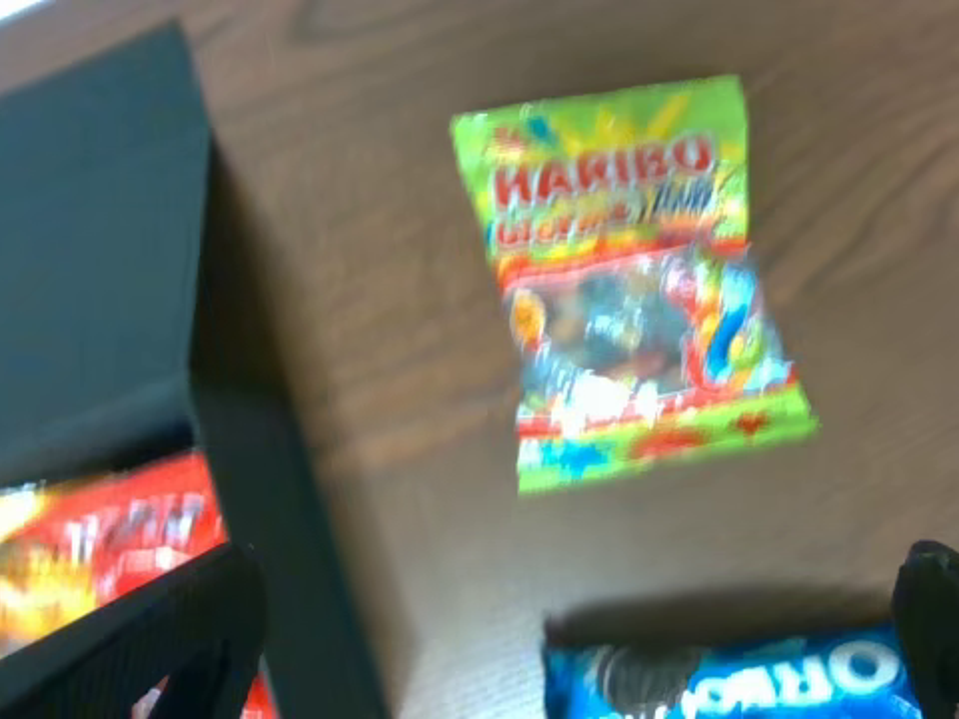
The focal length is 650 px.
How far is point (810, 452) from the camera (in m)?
0.32
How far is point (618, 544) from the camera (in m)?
0.32
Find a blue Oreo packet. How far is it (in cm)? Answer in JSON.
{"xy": [830, 676], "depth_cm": 26.6}
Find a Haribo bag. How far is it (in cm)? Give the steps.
Location: (604, 172)
Edges: (599, 94), (668, 455)
Apparent span = √((668 - 599)² + (455 - 94)²) = 368 px
Physical span ≈ 18.0 cm
Distance from the camera = focal length · physical span / apparent span = 650 · 18.0 / 368 = 31.8 cm
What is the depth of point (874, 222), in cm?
32.5
